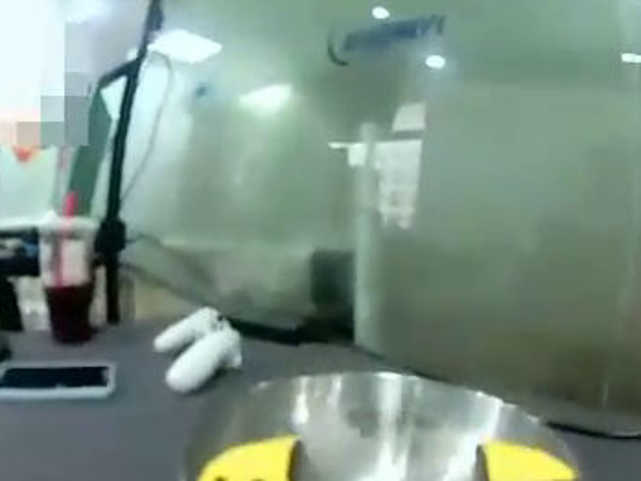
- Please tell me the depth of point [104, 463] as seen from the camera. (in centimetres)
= 24.8
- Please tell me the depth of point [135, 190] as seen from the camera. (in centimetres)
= 140.1
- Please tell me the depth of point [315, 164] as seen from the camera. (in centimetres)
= 75.1
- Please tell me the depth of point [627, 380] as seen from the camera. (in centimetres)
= 36.5
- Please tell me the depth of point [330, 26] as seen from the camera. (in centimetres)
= 72.4
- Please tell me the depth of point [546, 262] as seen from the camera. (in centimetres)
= 45.5
